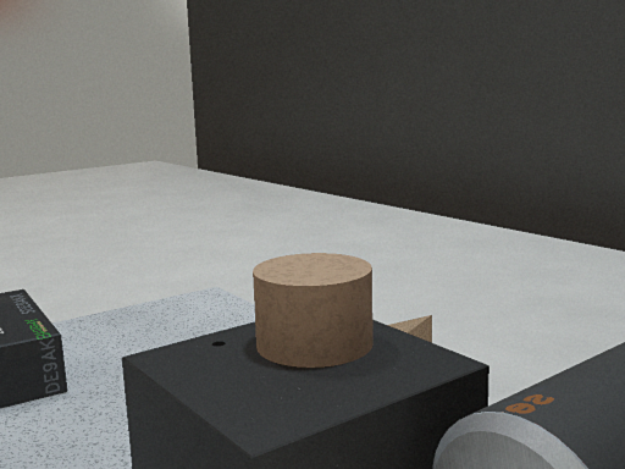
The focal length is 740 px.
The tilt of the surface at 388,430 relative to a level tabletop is 90°.
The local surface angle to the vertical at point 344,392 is 90°.
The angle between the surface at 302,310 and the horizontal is 90°.
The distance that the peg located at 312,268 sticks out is 2.9 centimetres.
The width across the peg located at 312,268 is 4.3 centimetres.
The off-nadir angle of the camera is 77°.
